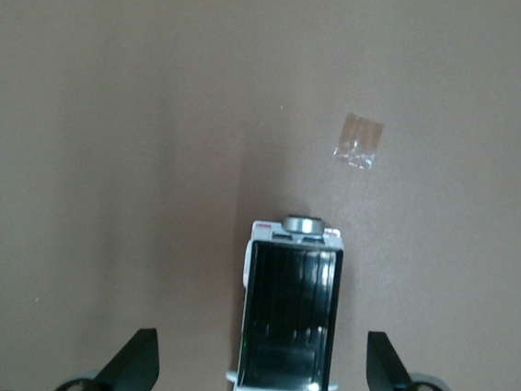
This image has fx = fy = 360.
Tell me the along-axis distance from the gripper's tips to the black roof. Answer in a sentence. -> The approach-axis offset between the TCP and the black roof is 0.6cm.
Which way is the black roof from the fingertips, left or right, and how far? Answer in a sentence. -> The lateral shift required before the jaws line up with the black roof is 1.1cm to the right.
